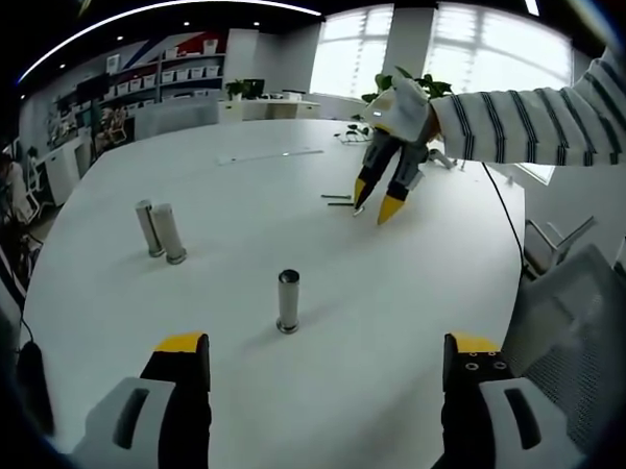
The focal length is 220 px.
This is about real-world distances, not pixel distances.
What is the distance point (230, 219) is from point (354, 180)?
0.270m

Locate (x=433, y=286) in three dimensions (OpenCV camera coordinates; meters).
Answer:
(0.142, 0.060, 0.229)

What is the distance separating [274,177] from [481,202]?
58.1 centimetres

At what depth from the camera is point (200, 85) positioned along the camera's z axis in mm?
3494

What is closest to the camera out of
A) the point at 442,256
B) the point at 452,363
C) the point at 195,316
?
the point at 452,363

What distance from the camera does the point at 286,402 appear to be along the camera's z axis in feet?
0.398

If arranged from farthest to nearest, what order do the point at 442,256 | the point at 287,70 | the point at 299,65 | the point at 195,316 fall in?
the point at 287,70 > the point at 299,65 > the point at 442,256 > the point at 195,316

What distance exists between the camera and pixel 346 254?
258 mm

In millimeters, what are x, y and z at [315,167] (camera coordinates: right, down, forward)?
(5, -151, 481)

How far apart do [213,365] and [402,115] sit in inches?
11.86

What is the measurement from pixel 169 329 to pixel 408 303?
0.230 metres

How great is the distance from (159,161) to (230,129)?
39.2 centimetres

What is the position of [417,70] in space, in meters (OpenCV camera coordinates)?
(1.223, -1.995, 1.895)

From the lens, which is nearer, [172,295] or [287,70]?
[172,295]

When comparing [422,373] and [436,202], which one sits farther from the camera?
[436,202]

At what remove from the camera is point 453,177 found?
66.3cm

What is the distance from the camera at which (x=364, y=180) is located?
316mm

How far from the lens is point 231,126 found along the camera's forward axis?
0.825 meters

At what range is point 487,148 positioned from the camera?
22.1 cm

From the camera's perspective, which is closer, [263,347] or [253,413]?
[253,413]

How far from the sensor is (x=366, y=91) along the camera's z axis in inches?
106.82

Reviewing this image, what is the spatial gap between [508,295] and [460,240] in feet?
0.431

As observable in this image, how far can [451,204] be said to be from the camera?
44.0cm
